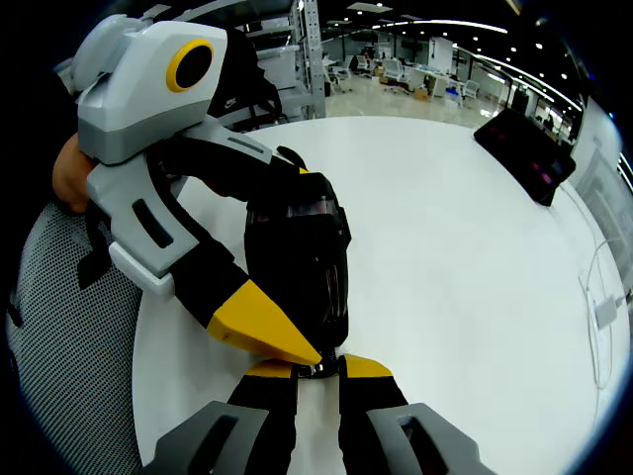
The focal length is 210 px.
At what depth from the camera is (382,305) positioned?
0.489 feet

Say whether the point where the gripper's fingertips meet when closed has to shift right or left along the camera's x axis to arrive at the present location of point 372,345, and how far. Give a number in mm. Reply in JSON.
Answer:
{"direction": "right", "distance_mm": 33}

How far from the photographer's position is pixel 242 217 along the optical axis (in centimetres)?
21.5

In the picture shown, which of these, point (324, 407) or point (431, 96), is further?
point (431, 96)

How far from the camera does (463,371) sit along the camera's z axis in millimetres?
111

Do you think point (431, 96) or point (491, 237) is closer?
point (491, 237)

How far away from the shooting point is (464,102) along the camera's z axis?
8.426 ft

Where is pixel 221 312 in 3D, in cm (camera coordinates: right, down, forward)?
(-3.4, 2.1, 6.5)

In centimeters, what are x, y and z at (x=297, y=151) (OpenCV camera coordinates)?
(-3.2, -14.8, 28.8)

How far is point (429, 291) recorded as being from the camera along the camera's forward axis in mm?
152

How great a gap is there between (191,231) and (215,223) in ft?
0.51

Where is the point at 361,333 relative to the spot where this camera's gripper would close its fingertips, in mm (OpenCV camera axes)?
(26, -3, 13)

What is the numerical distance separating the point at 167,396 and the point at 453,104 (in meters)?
4.35

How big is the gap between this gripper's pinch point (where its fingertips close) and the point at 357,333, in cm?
2.7

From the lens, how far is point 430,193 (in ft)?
0.71

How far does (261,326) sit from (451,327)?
14.2 cm

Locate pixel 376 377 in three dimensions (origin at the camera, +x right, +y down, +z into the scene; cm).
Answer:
(2.5, 5.5, 7.7)

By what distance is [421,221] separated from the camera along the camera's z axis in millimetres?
193

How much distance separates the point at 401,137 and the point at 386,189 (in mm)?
165

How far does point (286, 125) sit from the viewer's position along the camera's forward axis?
1.200 ft

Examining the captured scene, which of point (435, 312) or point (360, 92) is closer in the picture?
point (435, 312)

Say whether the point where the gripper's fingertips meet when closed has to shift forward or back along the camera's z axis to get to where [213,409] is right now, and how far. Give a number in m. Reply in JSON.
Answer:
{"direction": "back", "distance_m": 0.079}

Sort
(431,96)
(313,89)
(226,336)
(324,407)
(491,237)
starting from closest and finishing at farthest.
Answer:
(226,336)
(324,407)
(491,237)
(313,89)
(431,96)

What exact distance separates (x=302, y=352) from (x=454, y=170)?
311 mm

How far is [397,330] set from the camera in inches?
5.40

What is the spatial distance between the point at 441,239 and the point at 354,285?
0.331ft

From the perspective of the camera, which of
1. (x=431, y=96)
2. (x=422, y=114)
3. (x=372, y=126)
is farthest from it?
(x=431, y=96)
